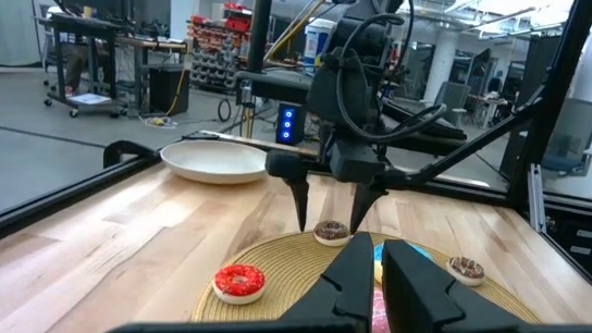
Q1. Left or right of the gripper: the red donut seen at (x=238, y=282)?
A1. Hmm, left.

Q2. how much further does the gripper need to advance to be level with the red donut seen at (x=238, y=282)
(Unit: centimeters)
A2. The red donut seen at (x=238, y=282): 18.4 centimeters.

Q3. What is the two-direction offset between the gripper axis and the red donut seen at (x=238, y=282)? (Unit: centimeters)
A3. You'd move 11.5 centimeters to the left and 14.1 centimeters down.

